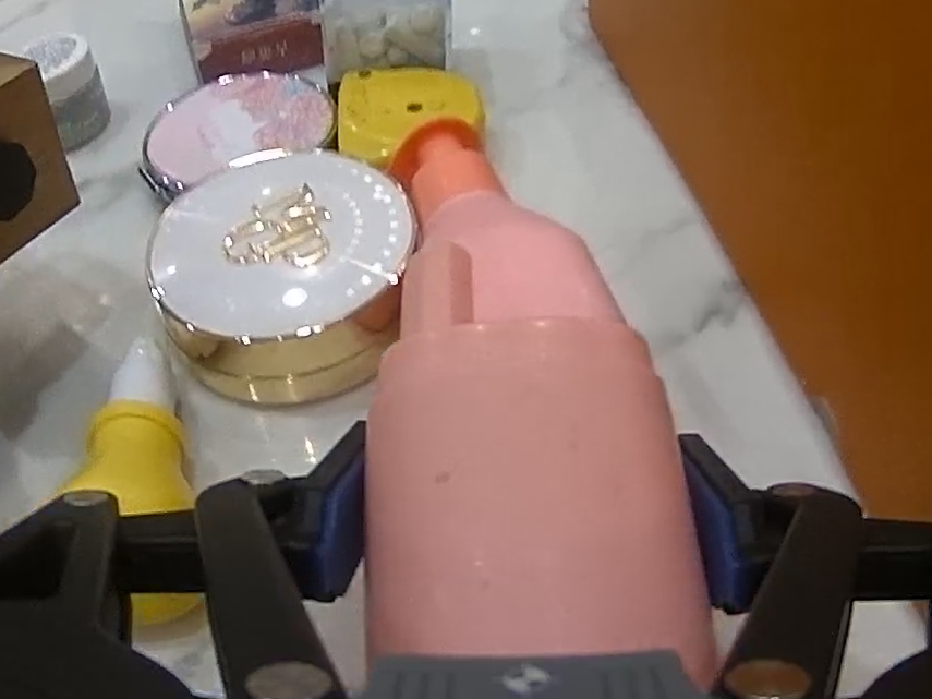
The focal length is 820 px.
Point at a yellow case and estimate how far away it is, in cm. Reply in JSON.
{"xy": [383, 108], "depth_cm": 26.2}
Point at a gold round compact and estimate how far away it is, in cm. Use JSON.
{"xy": [280, 255], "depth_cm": 19.9}
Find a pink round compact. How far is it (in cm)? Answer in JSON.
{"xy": [250, 112], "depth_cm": 27.1}
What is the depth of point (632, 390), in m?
0.110
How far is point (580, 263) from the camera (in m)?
0.178
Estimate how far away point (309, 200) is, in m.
0.213
